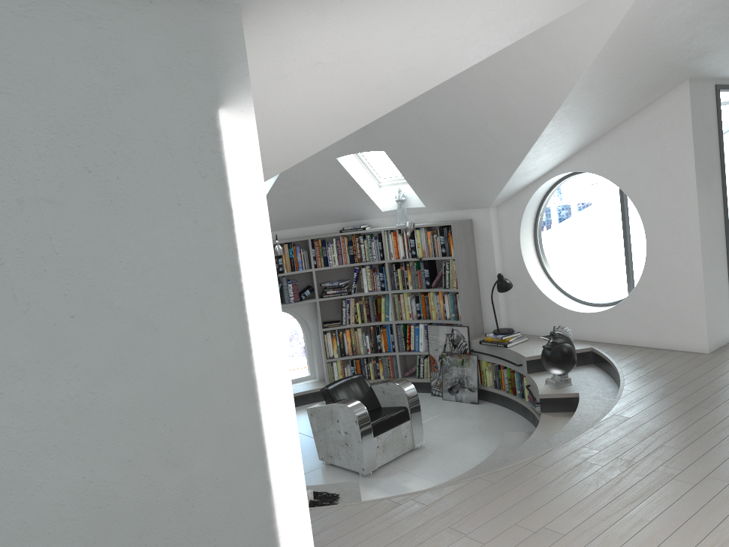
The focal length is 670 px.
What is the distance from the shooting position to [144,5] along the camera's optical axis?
92.2 inches

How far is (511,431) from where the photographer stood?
6613mm

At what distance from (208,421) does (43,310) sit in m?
0.73

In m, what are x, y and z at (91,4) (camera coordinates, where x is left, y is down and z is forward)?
(0.92, -0.90, 2.23)

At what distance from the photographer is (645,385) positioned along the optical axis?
5397 mm

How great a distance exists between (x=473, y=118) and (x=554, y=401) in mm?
2626

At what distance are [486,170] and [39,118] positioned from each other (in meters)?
5.07

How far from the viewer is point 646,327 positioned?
6453 mm

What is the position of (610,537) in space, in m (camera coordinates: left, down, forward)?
(-1.21, 1.30, 3.30)

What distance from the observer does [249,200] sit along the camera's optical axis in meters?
2.62

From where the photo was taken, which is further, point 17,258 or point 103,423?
point 103,423

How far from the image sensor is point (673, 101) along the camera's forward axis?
587 centimetres

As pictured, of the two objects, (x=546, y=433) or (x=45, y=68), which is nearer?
(x=45, y=68)

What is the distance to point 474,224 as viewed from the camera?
773cm

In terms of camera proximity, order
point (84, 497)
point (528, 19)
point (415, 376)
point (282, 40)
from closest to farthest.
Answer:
1. point (84, 497)
2. point (282, 40)
3. point (528, 19)
4. point (415, 376)

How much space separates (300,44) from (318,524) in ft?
8.47

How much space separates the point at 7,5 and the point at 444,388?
6.48 meters

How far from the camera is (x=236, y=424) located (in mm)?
2603

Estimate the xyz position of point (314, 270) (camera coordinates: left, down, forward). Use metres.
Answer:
(0.61, -0.04, 8.17)

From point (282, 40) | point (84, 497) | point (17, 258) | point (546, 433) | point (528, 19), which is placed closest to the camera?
point (17, 258)

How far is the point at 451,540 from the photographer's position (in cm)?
345

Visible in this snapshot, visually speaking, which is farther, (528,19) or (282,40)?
(528,19)

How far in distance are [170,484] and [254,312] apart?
70 cm
